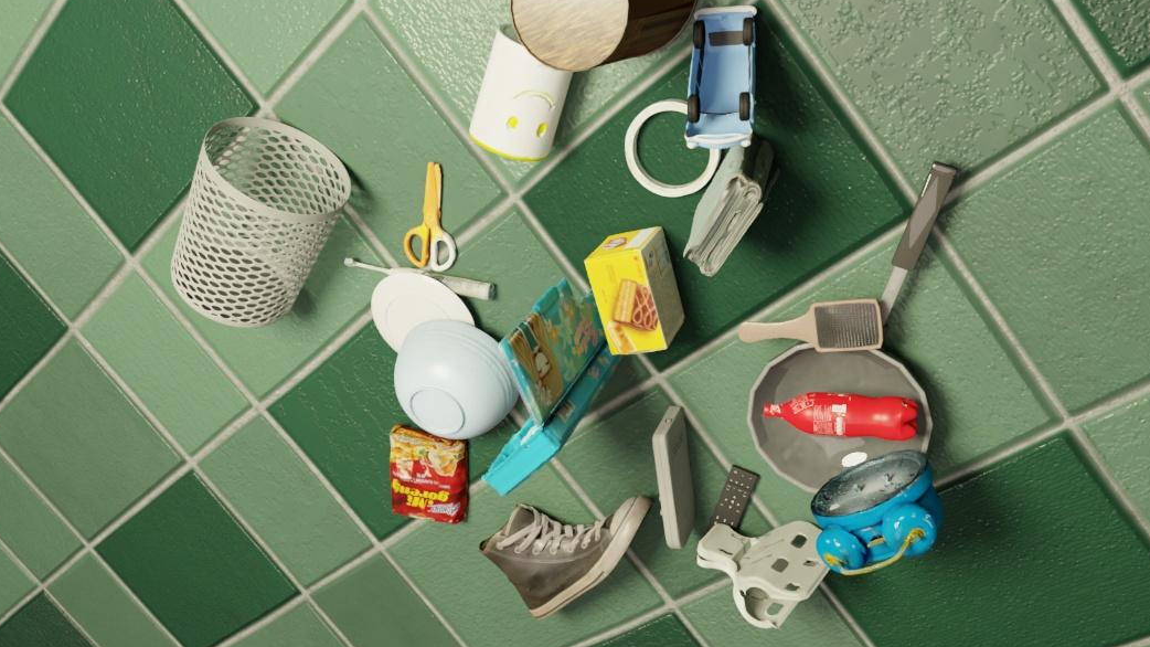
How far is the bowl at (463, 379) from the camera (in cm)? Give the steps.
Edge pixels: (393, 387), (518, 387)
Real span across the line of sight ≈ 14.2 cm
Apparent span = 518 − 393 = 125 px
Focal length ≈ 1010 px
Distance from the camera = focal length × real span ÷ apparent span = 1010 × 14.2 ÷ 125 = 114.7 cm
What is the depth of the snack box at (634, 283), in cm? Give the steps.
Edge pixels: (621, 232), (653, 352)
Real span across the line of sight ≈ 12.5 cm
Apparent span = √((653 − 621)² + (352 − 232)²) = 124 px
Distance from the camera = focal length × real span ÷ apparent span = 1010 × 12.5 ÷ 124 = 101.8 cm
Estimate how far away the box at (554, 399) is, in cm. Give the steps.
Edge pixels: (596, 311), (482, 478)
Real span across the line of sight ≈ 20.3 cm
Apparent span = √((596 − 482)² + (478 − 311)²) = 202 px
Distance from the camera = focal length × real span ÷ apparent span = 1010 × 20.3 ÷ 202 = 101.5 cm
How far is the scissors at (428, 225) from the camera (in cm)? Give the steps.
Edge pixels: (427, 164), (446, 270)
Real span across the line of sight ≈ 11.8 cm
Apparent span = √((446 − 427)² + (270 − 164)²) = 108 px
Distance from the camera = focal length × real span ÷ apparent span = 1010 × 11.8 ÷ 108 = 110.4 cm
